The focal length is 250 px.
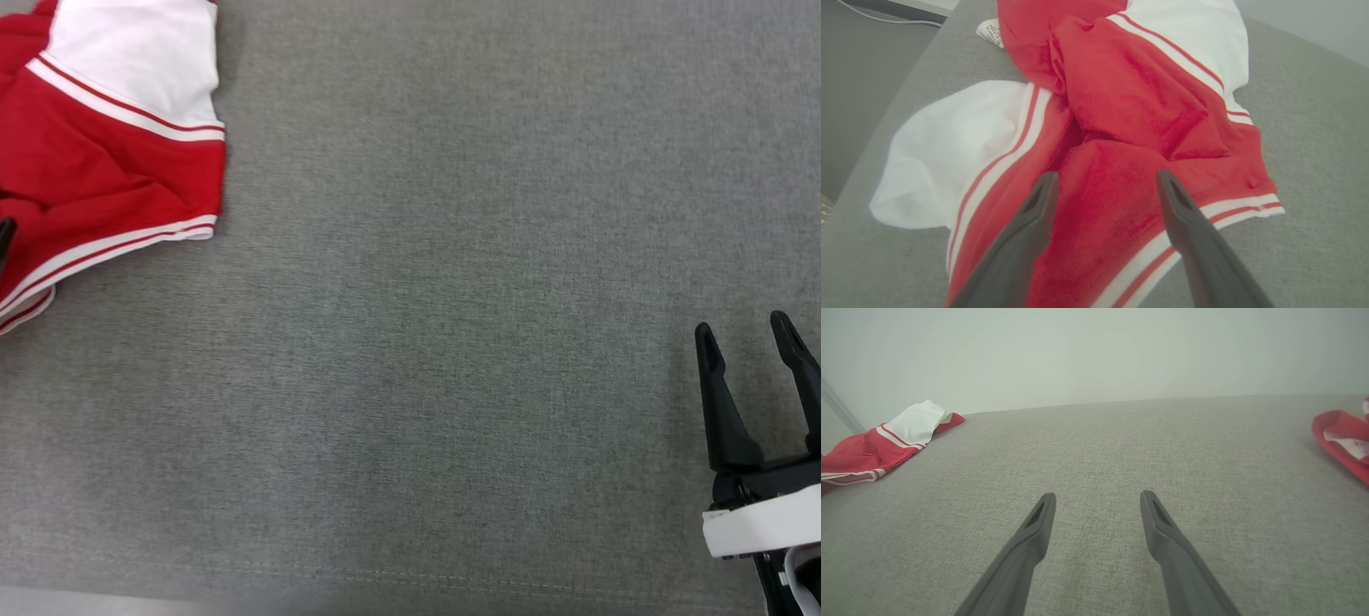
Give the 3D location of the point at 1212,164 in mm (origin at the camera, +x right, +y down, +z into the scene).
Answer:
(69, 6, 142)

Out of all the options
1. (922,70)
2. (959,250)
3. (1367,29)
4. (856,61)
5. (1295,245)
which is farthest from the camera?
(856,61)

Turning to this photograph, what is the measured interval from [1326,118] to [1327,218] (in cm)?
11.3

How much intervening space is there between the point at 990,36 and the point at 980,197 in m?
0.145

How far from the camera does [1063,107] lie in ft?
0.489

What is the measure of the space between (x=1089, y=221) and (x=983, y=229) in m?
0.042

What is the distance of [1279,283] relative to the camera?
0.499 feet

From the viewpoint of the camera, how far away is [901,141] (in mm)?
134

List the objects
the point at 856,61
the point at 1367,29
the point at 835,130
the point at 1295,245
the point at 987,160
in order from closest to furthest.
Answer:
the point at 987,160 → the point at 1295,245 → the point at 1367,29 → the point at 835,130 → the point at 856,61

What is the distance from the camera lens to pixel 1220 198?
14.7 centimetres

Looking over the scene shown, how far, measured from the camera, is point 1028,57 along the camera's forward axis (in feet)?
0.547

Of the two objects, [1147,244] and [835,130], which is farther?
[835,130]

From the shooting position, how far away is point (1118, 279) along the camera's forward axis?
0.102m

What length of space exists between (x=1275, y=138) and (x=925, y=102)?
0.908 ft

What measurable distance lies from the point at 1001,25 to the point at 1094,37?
68 millimetres

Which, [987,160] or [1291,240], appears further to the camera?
[1291,240]

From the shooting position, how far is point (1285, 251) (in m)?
0.161

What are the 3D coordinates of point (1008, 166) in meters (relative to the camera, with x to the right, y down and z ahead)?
(-0.042, 0.006, 0.123)

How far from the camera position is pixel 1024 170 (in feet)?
0.373

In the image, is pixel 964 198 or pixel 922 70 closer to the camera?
pixel 964 198

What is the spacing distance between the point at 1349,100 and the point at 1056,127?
33.8 cm

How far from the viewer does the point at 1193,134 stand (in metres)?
0.148

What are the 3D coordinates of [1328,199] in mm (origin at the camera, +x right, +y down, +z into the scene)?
(192, 38, 186)
